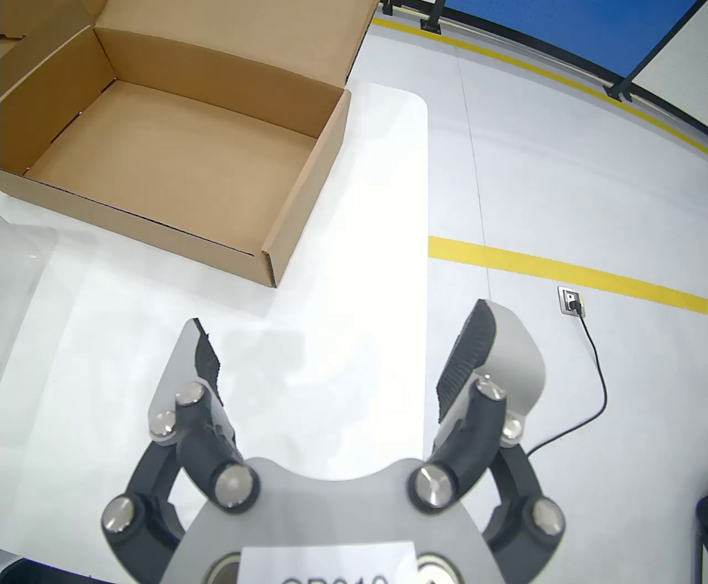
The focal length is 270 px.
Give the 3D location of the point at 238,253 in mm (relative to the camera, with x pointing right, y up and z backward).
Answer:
(-83, 29, -195)

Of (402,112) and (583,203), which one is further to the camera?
(583,203)

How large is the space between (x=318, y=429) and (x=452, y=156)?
1165 millimetres

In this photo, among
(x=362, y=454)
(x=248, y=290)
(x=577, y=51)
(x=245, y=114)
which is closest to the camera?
(x=362, y=454)

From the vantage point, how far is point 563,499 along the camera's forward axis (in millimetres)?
712

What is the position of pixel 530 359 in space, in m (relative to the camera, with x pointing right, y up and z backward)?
(0.056, -0.021, -0.079)

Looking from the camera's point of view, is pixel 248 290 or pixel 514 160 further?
pixel 514 160

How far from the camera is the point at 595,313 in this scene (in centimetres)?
91.5

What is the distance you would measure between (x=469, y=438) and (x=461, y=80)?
1726mm

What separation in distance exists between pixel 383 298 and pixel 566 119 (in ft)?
5.564

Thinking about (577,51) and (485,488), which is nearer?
(485,488)

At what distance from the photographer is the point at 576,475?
0.735m

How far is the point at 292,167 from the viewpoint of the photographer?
0.949ft

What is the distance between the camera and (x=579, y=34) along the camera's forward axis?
125.5 centimetres

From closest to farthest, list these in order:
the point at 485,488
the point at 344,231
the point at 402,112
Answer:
the point at 344,231 < the point at 402,112 < the point at 485,488

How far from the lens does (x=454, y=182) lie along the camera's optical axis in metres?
1.010

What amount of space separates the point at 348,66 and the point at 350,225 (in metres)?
0.161

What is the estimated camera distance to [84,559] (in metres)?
0.161

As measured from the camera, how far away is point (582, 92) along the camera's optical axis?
52.93 inches

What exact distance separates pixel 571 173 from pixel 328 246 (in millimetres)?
1393

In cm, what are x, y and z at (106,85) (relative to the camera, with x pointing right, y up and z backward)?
(-30.5, 26.2, -29.5)

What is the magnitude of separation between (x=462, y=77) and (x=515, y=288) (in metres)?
1.159

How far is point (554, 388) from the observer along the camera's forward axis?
2.659 ft
